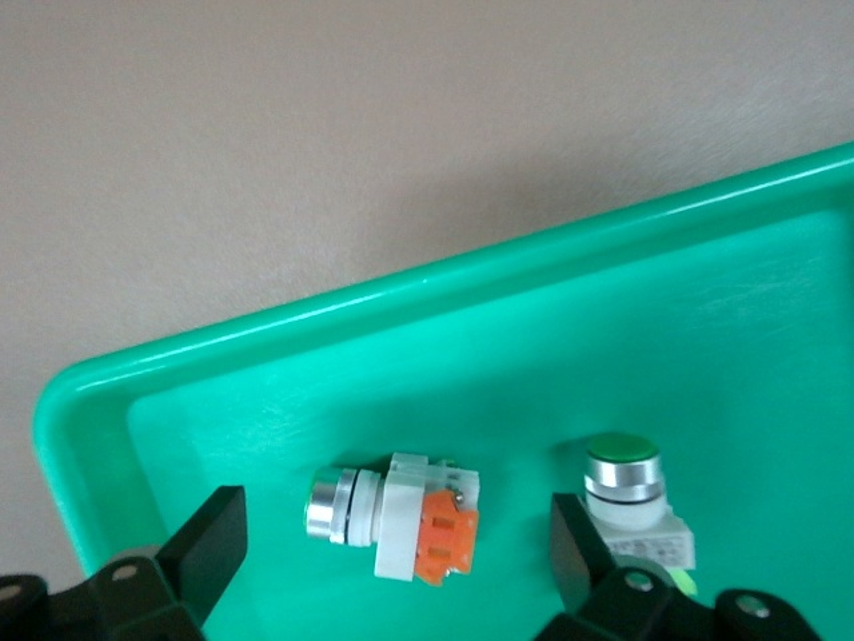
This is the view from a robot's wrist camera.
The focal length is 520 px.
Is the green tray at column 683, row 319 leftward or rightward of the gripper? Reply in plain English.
For alignment with the green tray at column 683, row 319, the direction of travel is right.
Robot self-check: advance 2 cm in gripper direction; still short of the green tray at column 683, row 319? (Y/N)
Y.
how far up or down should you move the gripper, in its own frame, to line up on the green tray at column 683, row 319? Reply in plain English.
The gripper's vertical error to the green tray at column 683, row 319, expressed in its own frame, is 6.1 cm up.
